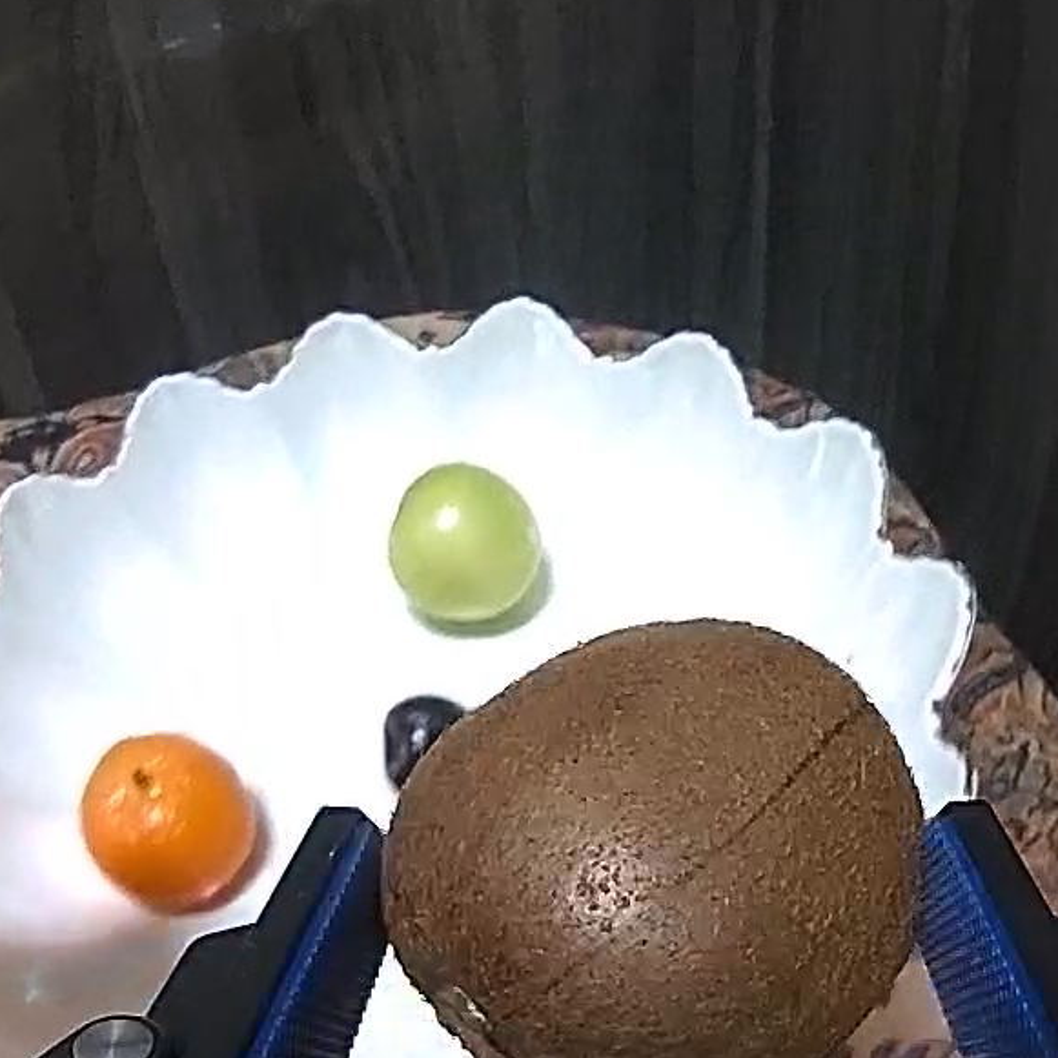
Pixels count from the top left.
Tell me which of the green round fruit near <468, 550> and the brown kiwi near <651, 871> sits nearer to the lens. the brown kiwi
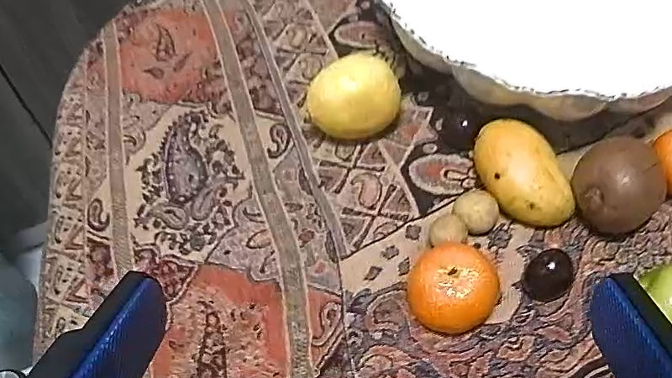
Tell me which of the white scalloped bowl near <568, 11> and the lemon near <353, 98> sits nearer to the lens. the lemon
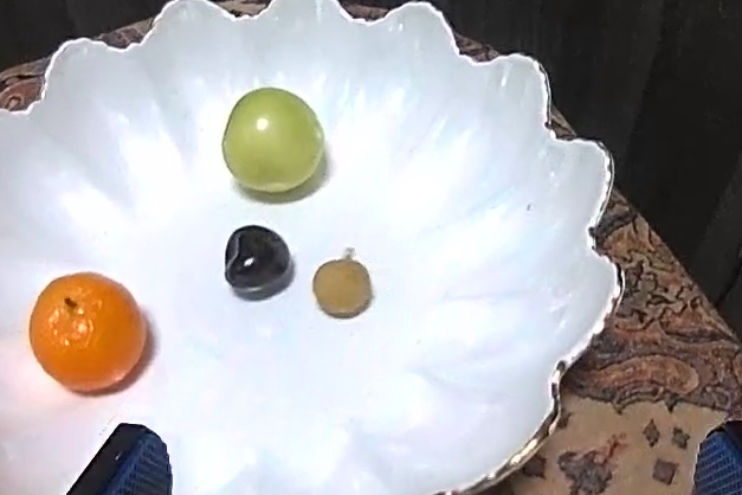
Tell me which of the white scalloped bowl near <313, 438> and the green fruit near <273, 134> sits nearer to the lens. the white scalloped bowl
